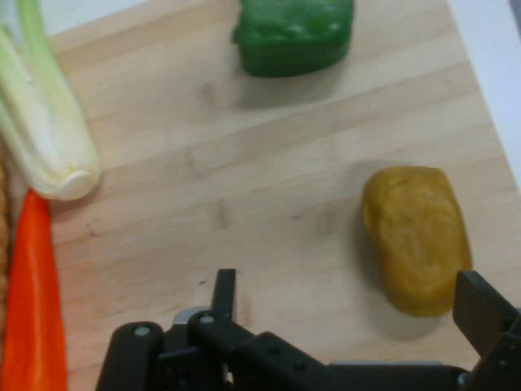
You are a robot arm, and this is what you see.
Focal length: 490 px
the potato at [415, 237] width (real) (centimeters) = 5.4
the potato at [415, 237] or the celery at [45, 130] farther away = celery
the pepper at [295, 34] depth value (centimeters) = 32.9
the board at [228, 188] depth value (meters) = 0.373
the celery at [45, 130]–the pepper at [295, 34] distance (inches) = 8.0
